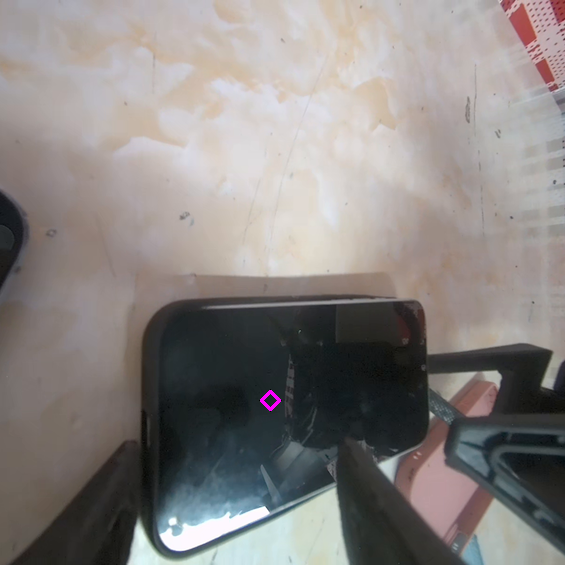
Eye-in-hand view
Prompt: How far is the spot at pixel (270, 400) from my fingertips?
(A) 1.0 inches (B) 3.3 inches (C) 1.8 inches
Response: (A) 1.0 inches

